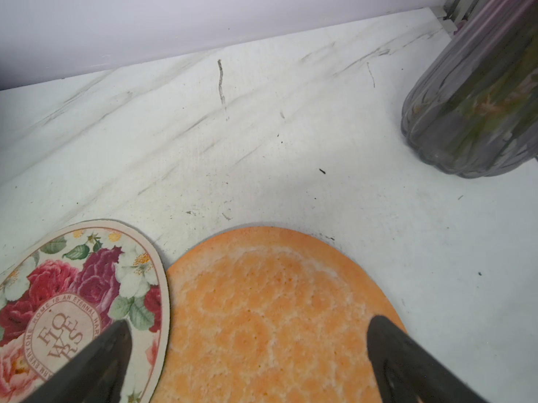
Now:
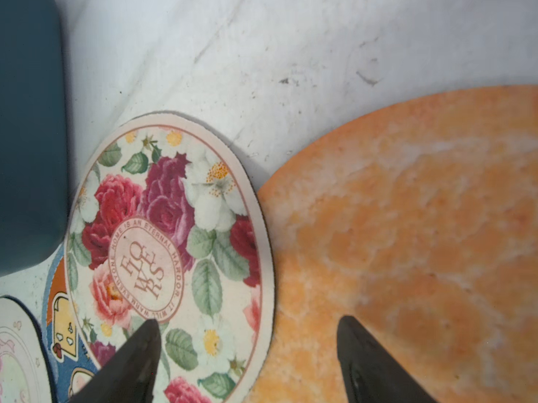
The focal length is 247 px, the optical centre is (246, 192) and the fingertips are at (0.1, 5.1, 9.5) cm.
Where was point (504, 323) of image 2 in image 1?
[276, 330]
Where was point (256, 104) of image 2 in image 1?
[171, 222]
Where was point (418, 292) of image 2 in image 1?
[243, 321]
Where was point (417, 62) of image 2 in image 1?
[245, 213]
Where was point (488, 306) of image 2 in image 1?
[270, 323]
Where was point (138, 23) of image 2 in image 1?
[103, 166]
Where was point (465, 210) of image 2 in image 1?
[260, 277]
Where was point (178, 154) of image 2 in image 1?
[115, 247]
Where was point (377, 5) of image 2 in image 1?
[231, 187]
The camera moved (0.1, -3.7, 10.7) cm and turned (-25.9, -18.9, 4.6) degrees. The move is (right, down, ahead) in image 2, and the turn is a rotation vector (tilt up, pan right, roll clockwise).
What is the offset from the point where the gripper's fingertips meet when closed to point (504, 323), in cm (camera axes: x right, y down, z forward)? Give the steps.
In image 1: (276, 330)
Lens distortion: small
With the camera's turn undone = (276, 330) rotated by (25.9, 18.9, -4.6) degrees = (363, 206)
Disparity in x = 363 − 504 = -141 px
Pixels from centre = 363 − 246 = 117 px
Depth = (focal length × move right − pixels from centre × move ahead) / disparity = (247 × 0.1 − 117 × 10.7) / (-141) = (24.7 − 1251.9) / (-141) = -1227.2 / (-141) = 8.7 cm
Right of the camera ≈ 9.2 cm
Down from the camera ≈ 4.3 cm
From the fingertips = (right, down, depth) − fingertips = (9.2, 4.3, 8.7) − (0.1, 5.1, 9.5) = (9.1, -0.8, -0.8) cm
Would the fingertips close on that exact spot? no
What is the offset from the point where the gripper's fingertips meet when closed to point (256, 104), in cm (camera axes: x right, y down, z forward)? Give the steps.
In image 1: (171, 222)
Lens distortion: small
With the camera's turn undone = (171, 222) rotated by (25.9, 18.9, -4.6) degrees = (253, 110)
Disparity in y = 110 − 104 = 6 px, too small to triangulate
Depth ≈ 13.4 cm
Right of the camera ≈ 0.5 cm
Down from the camera ≈ -4.5 cm
From the fingertips = (right, down, depth) − fingertips = (0.5, -4.5, 13.4) − (0.1, 5.1, 9.5) = (0.4, -9.6, 3.9) cm
Would the fingertips close on that exact spot? no
